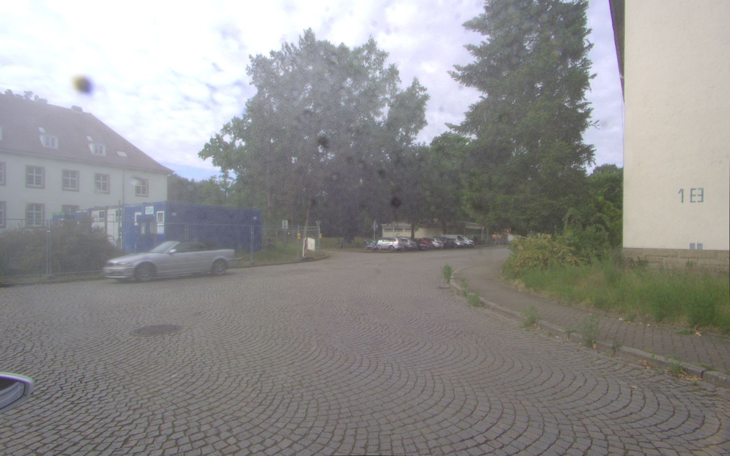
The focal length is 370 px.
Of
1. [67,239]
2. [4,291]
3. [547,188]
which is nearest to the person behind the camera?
[4,291]

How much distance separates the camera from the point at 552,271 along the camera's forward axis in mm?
11664

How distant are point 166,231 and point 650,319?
19.6 metres

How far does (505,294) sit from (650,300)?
361 centimetres

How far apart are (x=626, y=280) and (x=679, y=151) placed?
7355 mm

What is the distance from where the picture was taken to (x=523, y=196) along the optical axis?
1520 centimetres

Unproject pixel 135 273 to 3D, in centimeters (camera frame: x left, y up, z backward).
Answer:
(737, -120, -1197)

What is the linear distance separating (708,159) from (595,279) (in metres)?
7.64

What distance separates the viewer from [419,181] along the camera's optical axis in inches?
2023

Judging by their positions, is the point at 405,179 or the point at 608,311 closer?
the point at 608,311

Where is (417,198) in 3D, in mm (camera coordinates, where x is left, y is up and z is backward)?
(-7468, 5018, -53647)

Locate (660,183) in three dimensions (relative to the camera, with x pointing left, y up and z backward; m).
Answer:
(-10.50, 1.75, -13.29)

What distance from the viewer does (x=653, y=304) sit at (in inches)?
252

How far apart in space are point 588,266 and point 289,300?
860 centimetres

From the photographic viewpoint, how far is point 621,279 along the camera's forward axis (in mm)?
8311

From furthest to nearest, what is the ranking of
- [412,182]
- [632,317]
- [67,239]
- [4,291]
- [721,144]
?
[412,182] → [67,239] → [721,144] → [4,291] → [632,317]

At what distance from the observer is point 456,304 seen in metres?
9.24

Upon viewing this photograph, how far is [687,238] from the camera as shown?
12.8 m

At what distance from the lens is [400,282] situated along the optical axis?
13.1 meters

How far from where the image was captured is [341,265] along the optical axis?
64.1ft

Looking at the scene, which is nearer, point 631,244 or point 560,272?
point 560,272

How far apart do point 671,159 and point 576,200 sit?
3.23 m

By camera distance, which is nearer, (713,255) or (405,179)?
(713,255)
